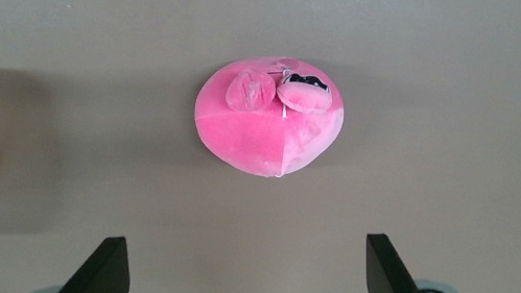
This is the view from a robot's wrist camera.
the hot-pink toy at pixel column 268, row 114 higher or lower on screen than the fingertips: Higher.
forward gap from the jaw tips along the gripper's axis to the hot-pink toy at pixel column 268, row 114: 12.9 inches.
